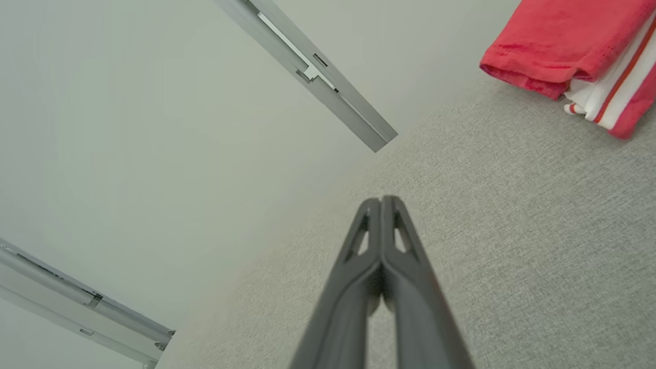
- front-most of the point at (200, 144), the point at (95, 319): point at (200, 144)
- front-most of the point at (425, 62), the point at (251, 175): point at (425, 62)
- front-most of the point at (204, 89), the point at (158, 356): point at (204, 89)
- estimated depth of the point at (5, 258) (mm): 1160
- the point at (251, 175) to the point at (158, 356) straight line (mm): 795
